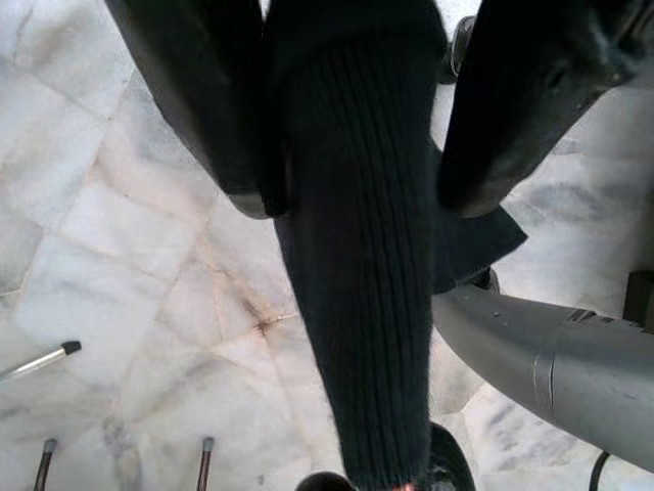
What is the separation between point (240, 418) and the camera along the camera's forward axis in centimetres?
100.8

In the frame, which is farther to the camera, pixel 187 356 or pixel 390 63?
pixel 187 356

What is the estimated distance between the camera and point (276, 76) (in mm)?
67

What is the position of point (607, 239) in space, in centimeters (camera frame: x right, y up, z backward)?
(60.6, 2.9, -87.3)

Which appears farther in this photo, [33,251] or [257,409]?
[257,409]

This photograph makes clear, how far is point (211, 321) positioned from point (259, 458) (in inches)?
16.20

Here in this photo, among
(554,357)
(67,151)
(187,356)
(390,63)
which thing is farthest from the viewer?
(187,356)

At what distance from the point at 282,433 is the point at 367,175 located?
1.082 metres

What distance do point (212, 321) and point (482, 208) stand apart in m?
0.892

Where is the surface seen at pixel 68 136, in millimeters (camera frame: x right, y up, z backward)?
(-499, 226, -784)

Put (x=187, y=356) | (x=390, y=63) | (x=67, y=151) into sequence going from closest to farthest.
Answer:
1. (x=390, y=63)
2. (x=67, y=151)
3. (x=187, y=356)

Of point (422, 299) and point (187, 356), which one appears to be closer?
point (422, 299)

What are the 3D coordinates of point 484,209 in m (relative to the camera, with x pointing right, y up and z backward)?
(0.035, 0.010, -0.090)

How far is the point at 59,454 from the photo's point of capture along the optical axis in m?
1.018

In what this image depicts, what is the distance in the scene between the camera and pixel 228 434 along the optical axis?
3.354 feet

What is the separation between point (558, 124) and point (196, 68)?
0.191 ft

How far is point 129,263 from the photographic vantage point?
2.842 ft

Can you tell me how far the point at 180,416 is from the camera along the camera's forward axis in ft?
3.271

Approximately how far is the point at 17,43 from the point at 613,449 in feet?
3.312

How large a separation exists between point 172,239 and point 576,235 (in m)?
0.858

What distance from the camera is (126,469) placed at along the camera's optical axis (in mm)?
1043

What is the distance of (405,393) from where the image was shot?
0.070 meters

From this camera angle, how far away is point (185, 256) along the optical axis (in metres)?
0.865
